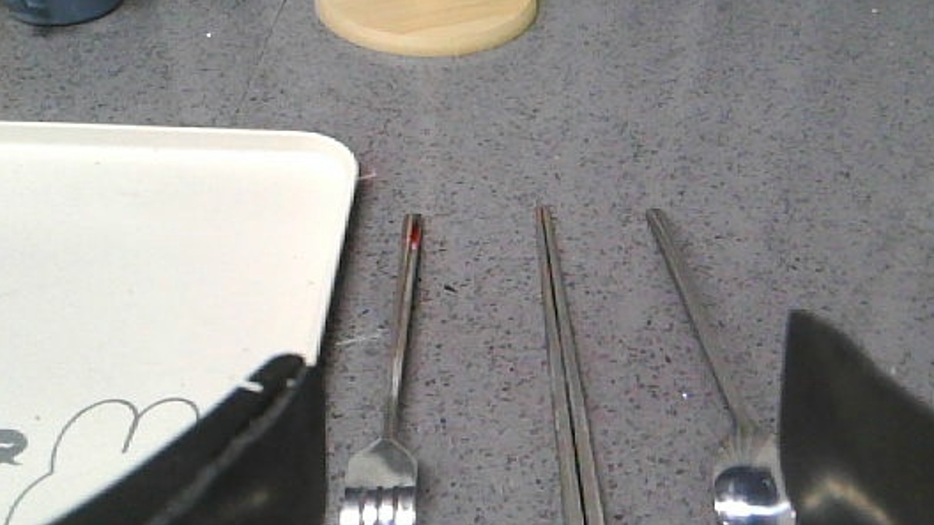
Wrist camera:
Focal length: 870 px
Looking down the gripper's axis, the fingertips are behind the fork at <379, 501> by 13.9 centimeters.
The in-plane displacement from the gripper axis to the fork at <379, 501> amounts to 5.9 centimeters to the left and 13.6 centimeters down.
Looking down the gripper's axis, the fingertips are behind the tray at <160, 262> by 24.7 centimeters.
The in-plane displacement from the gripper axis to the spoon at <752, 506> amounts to 6.9 centimeters to the right and 14.5 centimeters down.
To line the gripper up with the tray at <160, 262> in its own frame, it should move 17.2 centimeters to the left and 10.1 centimeters down.
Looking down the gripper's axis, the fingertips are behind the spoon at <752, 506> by 14.7 centimeters.
